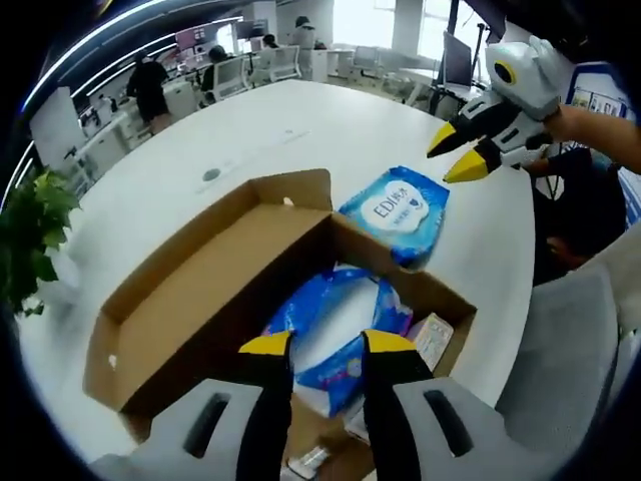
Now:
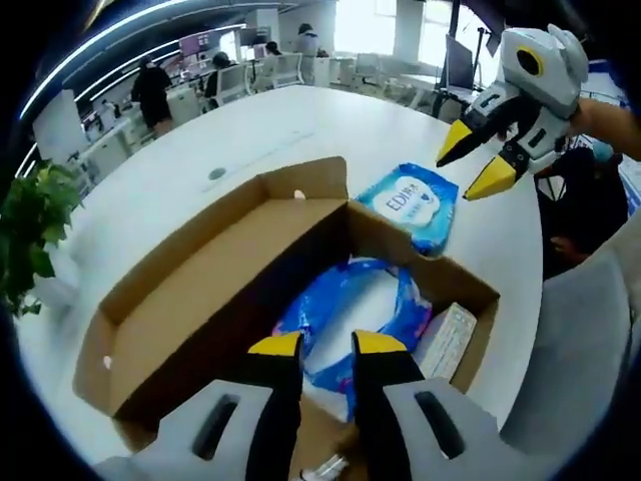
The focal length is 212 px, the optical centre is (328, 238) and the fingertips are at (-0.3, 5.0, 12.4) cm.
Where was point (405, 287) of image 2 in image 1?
[384, 296]
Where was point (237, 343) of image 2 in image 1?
[229, 343]
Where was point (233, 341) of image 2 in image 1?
[227, 341]
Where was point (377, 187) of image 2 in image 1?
[365, 193]
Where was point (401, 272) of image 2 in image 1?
[381, 282]
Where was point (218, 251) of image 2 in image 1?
[212, 256]
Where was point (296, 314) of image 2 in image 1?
[283, 319]
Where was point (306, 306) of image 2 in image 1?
[292, 312]
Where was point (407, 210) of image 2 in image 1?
[394, 217]
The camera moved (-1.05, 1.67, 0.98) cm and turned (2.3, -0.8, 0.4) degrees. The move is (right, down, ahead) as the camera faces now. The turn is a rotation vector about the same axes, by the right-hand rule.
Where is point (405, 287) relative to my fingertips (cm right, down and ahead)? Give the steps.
In image 1: (384, 296)
Lens distortion: small
Corrected for the turn = (384, 296) rotated by (-2.3, 0.8, -0.4) degrees = (388, 305)
Parallax in y = 305 - 287 = 18 px
Pixels from centre = 305 - 238 = 67 px
Depth = (focal length * move down - pixels from centre * move ahead) / parallax = (212 * 1.67 - 67 * 0.98) / 18 = (354.04 - 65.66) / 18 = 288.38 / 18 = 16.0 cm
Right of the camera ≈ 6.2 cm
Down from the camera ≈ 3.9 cm
From the fingertips = (right, down, depth) - fingertips = (6.2, 3.9, 16.0) - (-0.3, 5.0, 12.4) = (6.5, -1.1, 3.6) cm
Between the fingers? no
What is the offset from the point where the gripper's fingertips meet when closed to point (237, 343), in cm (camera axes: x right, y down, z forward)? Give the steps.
In image 1: (229, 343)
Lens distortion: too large to triangulate
Depth by eye ≈ 14.0 cm
Right of the camera ≈ -7.1 cm
Down from the camera ≈ 8.1 cm
From the fingertips = (right, down, depth) - fingertips = (-7.1, 8.1, 14.0) - (-0.3, 5.0, 12.4) = (-6.8, 3.1, 1.6) cm
Between the fingers? no
